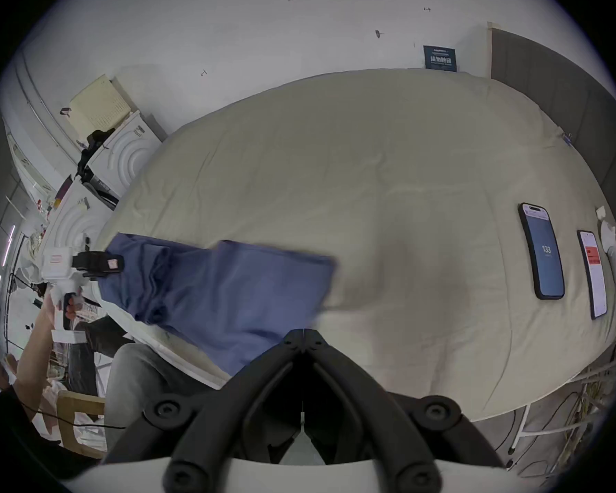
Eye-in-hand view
Pixel <410, 101> lies at roughly 0.380 meters from the camera.
Pixel <415, 202> lies at roughly 0.246 meters from the camera.
Pixel <446, 296> lies at roughly 0.182 meters from the camera.
Pixel <369, 113> lies at roughly 0.387 meters from the camera.
Pixel <210, 249> lies at roughly 0.312 meters from the camera.
Pixel <421, 133> lies at roughly 0.307 meters from the camera.
The direct distance between pixel <410, 101> and pixel <369, 113> works out to 0.141 meters.
Looking through the camera, pixel <394, 386> is about 0.157 meters away.
